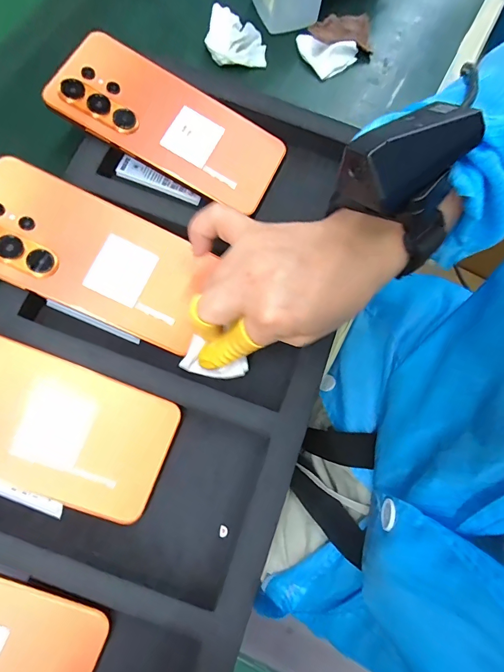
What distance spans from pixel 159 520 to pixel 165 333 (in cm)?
12.1

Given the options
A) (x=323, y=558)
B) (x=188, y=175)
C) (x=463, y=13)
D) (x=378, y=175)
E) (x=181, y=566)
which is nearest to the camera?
(x=378, y=175)

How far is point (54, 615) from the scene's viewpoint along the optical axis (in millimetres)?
212

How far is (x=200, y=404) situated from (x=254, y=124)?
22.6 centimetres

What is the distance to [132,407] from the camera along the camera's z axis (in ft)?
0.797

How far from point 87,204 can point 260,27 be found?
26.1 centimetres

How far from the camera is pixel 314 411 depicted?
44.4 cm

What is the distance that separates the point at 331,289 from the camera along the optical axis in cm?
21.0

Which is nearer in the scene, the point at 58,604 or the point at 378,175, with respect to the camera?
the point at 378,175

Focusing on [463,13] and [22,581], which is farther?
[463,13]

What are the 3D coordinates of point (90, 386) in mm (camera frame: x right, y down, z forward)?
(-102, 32, 241)

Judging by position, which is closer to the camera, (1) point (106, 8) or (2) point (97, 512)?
(2) point (97, 512)

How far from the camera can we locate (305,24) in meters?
0.368

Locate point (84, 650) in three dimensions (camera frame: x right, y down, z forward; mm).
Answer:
(-91, 172, 207)

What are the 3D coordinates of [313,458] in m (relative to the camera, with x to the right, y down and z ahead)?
(0.066, 0.131, 0.408)

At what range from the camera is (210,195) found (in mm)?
286

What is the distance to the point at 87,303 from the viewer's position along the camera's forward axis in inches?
9.80

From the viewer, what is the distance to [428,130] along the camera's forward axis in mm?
178

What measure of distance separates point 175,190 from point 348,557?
0.349m

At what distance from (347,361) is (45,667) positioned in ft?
1.093

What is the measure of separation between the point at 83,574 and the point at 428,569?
19.4 cm

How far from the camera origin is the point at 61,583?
0.689 ft

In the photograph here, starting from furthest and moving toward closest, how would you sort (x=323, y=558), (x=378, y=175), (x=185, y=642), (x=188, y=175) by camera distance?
(x=323, y=558)
(x=188, y=175)
(x=185, y=642)
(x=378, y=175)
